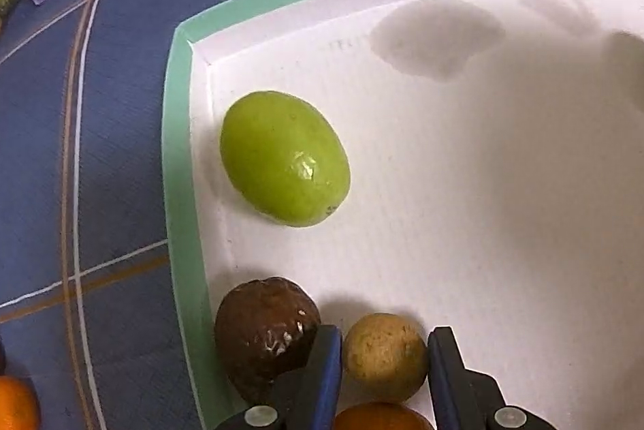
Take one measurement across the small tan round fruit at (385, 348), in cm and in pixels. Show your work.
Real span ≈ 2.6 cm
Edges: (381, 401), (389, 313)
Span in pixels = √((389 − 381)² + (401 − 313)²) = 88 px
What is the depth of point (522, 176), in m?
0.151
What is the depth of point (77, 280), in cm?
16.2
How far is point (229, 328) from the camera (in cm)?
11.6
